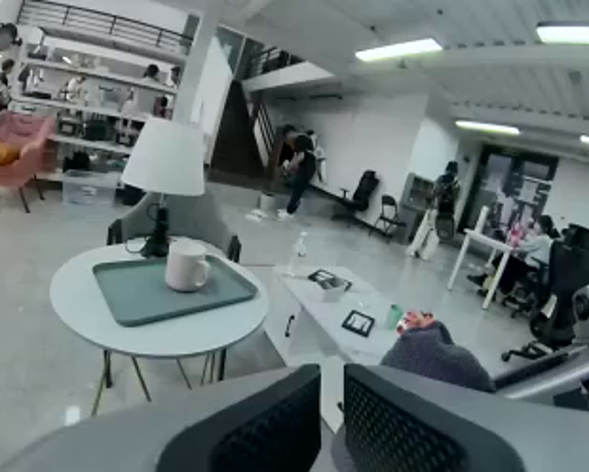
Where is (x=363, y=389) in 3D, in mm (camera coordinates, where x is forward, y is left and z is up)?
(91, -23, -54)

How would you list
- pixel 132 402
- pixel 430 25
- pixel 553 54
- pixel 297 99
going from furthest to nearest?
1. pixel 297 99
2. pixel 430 25
3. pixel 553 54
4. pixel 132 402

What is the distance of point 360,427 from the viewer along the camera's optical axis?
0.093 m

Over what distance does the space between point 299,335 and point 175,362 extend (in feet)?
1.903

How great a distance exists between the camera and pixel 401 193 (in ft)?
15.522

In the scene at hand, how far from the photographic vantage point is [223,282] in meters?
0.713

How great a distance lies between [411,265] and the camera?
3623 millimetres

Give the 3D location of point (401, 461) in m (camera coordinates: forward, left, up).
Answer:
(0.067, -0.029, -0.065)

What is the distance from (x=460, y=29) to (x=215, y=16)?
311.2 centimetres

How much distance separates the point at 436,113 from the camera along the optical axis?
459.0 cm

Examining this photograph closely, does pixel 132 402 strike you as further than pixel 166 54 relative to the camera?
No

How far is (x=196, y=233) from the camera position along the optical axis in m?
1.297

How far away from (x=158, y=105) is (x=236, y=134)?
8.175 feet

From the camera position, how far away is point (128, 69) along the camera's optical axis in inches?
132.91

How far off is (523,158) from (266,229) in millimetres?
4953

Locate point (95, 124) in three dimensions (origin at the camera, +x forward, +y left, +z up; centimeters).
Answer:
(302.1, 241.4, 130.6)

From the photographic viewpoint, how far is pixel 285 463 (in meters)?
0.084

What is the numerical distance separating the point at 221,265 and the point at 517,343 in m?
2.693

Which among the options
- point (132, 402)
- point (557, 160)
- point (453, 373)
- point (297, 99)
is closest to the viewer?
point (453, 373)

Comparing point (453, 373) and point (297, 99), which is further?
point (297, 99)

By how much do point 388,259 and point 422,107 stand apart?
2906 mm

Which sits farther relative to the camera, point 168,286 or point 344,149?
point 344,149

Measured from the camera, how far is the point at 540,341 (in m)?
1.524
